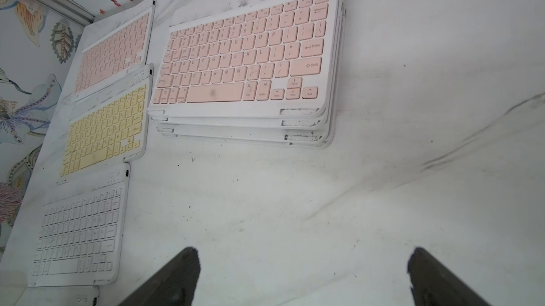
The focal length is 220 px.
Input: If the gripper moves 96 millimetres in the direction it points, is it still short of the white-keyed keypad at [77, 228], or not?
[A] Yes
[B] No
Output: [A] Yes
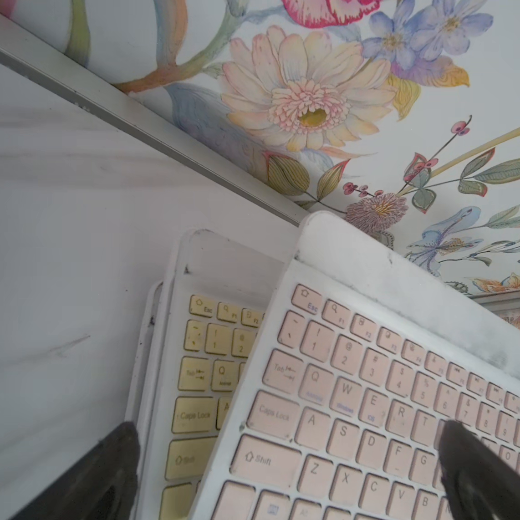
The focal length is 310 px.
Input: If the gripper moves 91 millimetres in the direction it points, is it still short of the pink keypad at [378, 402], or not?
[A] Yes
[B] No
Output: [B] No
